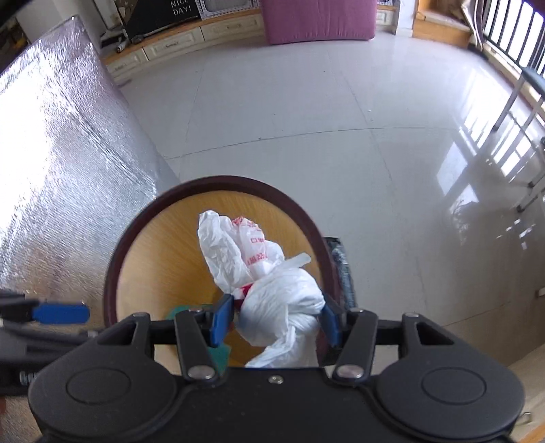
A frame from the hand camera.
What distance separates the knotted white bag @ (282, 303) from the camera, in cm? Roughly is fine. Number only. 12
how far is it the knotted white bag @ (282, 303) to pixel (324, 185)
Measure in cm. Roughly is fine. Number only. 79
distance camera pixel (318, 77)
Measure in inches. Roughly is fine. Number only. 44
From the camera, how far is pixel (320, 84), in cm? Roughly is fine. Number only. 110
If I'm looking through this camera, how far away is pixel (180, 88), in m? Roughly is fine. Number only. 1.26
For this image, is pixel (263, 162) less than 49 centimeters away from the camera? No
